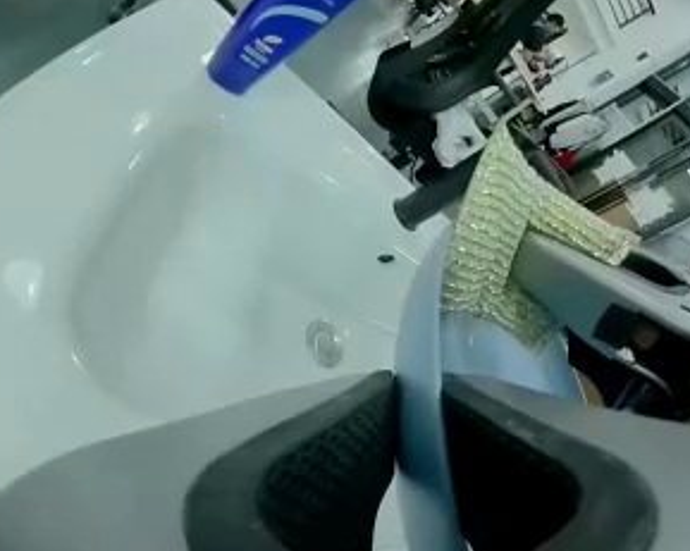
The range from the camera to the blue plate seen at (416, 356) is 11.4 centimeters.
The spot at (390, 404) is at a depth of 11.2 centimeters.
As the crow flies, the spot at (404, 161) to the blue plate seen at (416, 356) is 110.9 centimeters.
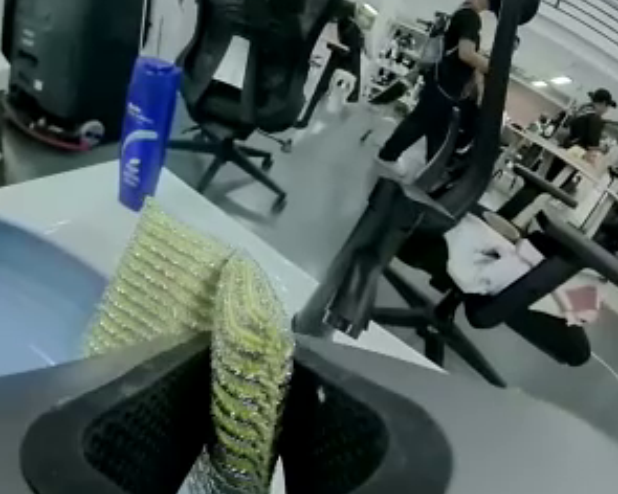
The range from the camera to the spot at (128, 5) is 86.5 centimeters.
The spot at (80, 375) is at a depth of 6.6 centimeters.
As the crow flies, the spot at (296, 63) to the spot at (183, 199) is 78.3 centimeters.
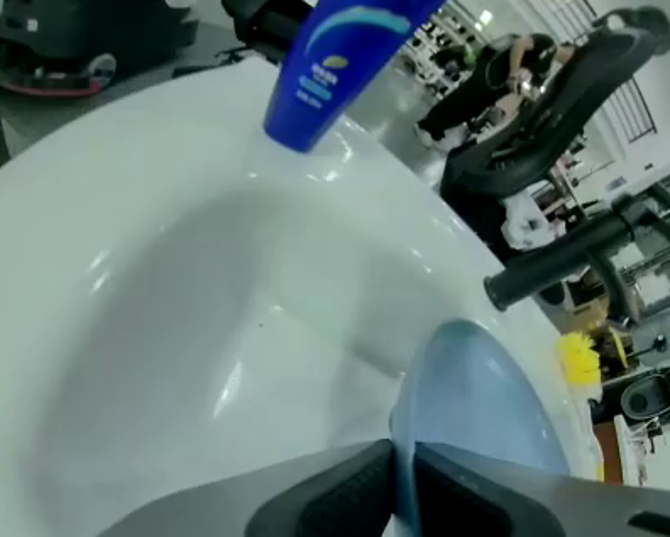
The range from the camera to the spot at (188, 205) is 13.5 centimeters.
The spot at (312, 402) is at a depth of 20.7 centimeters.
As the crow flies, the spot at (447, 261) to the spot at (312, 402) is 18.4 centimeters.
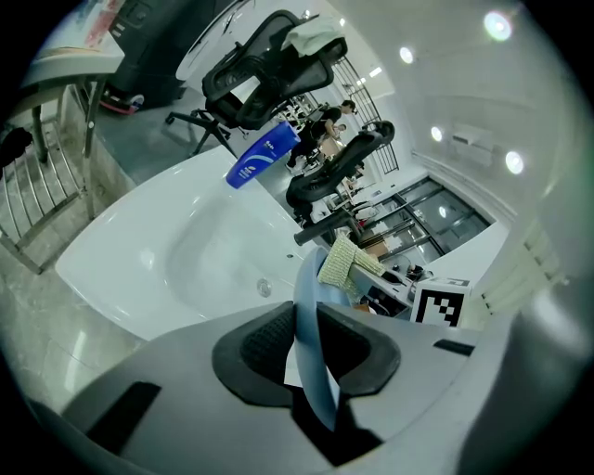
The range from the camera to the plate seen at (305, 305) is 10.3 centimeters.
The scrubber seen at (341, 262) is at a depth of 23.6 centimeters.
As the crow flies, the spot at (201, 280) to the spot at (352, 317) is 30.5 centimeters.
